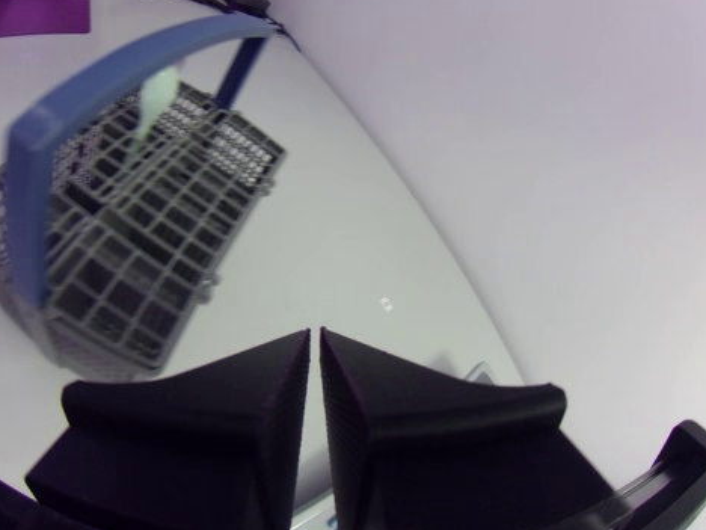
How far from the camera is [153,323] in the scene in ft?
0.456

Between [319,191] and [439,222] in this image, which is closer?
[319,191]

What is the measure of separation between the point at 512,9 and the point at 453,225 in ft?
1.482

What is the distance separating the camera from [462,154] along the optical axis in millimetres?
611

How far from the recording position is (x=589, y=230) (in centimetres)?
49.2

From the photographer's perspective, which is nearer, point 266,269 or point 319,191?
point 266,269

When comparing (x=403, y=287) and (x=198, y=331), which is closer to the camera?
(x=198, y=331)

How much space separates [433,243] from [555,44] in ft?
1.475

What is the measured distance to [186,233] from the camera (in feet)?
0.573

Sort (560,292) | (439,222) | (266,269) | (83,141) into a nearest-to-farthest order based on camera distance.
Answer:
(83,141) → (266,269) → (560,292) → (439,222)

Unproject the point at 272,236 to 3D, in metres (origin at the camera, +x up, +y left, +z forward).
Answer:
(0.033, 0.092, 0.385)

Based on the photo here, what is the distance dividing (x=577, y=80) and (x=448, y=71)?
0.255m

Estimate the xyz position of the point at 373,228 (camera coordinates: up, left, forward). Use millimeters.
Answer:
(55, -32, 527)

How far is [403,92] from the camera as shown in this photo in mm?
649

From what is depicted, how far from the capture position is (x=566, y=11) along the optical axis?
395 mm

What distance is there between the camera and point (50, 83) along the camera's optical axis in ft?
0.853

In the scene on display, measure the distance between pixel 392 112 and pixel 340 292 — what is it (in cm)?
45.7

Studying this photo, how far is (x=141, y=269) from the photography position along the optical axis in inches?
5.65

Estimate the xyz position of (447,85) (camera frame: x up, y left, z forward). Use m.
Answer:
(0.346, -0.192, 0.588)

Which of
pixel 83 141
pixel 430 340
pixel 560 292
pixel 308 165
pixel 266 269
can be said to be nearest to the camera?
pixel 83 141

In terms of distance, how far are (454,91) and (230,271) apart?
53.4 cm

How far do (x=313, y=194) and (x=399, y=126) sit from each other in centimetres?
31.8

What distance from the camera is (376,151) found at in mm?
692
